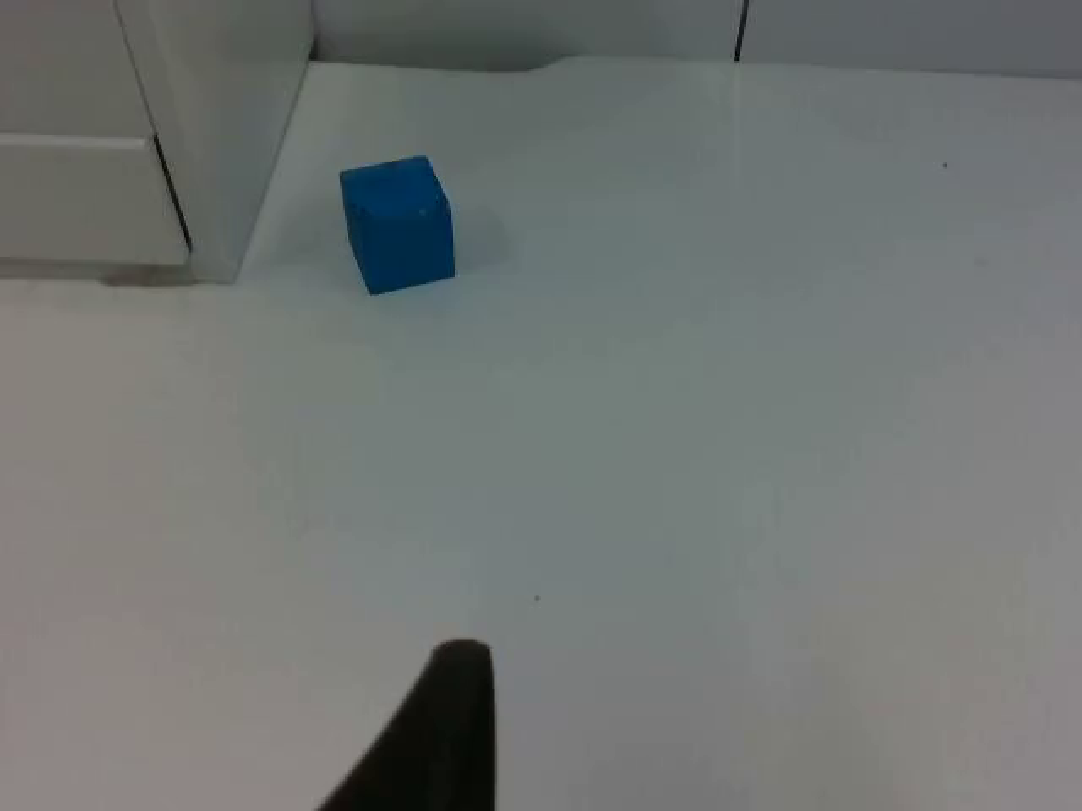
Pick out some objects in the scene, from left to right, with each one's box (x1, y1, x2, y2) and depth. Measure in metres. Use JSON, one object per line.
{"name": "white drawer cabinet", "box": [0, 0, 313, 280], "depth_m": 0.484}
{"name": "blue cube", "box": [340, 157, 455, 294], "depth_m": 0.530}

